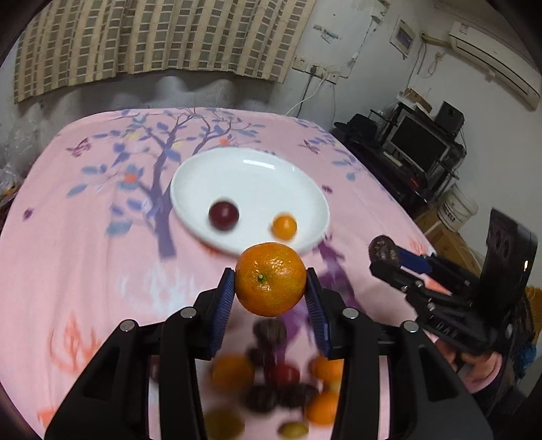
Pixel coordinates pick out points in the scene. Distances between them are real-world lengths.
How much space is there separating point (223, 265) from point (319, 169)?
1.184 ft

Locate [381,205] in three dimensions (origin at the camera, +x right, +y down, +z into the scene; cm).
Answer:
(28.0, -4.2, 46.1)

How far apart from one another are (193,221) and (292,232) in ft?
0.440

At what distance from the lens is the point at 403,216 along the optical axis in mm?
458

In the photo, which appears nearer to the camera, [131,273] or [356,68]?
[131,273]

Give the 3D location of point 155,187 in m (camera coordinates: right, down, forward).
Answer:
(-0.182, -0.056, 0.299)

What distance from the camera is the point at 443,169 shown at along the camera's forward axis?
0.972 meters

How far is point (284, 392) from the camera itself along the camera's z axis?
150mm

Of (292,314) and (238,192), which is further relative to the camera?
(238,192)

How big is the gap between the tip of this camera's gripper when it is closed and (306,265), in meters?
0.166

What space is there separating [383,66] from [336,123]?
0.634 m

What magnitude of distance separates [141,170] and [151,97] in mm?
732

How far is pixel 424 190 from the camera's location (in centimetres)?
89.5

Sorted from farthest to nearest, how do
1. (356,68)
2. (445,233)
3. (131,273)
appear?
(356,68) > (445,233) > (131,273)

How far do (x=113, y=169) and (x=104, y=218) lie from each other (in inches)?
4.81

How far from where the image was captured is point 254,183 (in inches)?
14.69

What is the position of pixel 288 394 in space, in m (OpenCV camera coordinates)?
(0.019, 0.164, 0.148)

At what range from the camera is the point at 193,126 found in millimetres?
452

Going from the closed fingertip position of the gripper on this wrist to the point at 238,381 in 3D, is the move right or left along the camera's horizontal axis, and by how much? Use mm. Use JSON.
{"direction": "left", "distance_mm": 26}

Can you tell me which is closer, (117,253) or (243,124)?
(117,253)

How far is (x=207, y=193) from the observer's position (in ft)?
1.057

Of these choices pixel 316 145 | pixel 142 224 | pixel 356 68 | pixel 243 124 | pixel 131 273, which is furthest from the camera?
pixel 356 68

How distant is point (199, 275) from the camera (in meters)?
0.230

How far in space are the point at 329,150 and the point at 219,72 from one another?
2.257 feet

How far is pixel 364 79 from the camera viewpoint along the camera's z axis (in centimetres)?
107.4

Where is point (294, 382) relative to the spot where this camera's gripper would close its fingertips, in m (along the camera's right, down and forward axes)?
(0.026, 0.119, 0.025)

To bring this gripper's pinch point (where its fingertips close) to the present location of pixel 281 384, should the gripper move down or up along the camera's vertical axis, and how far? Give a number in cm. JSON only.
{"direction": "down", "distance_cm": 11.9}
